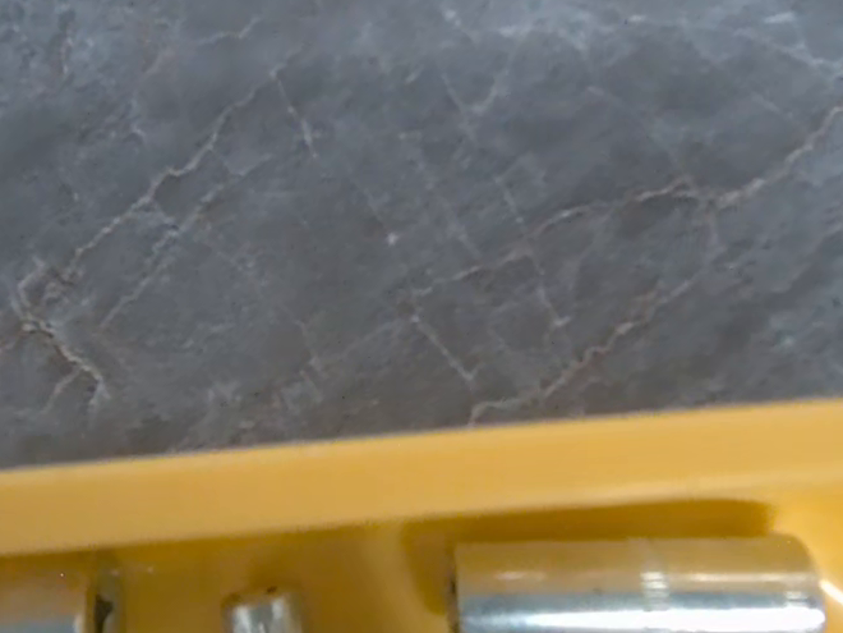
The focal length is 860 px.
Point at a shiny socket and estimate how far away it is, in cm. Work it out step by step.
Pixel: (593, 595)
Opposite edges: (452, 603), (824, 593)
Size in pixels = √((824 − 452)² + (603 − 593)²) = 372 px
True size ≈ 4.9 cm
Depth = focal length × true size / size in pixels = 860 × 4.9 / 372 = 11.3 cm
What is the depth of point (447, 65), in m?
0.133
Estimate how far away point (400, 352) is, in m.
0.131
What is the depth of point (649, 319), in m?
0.130
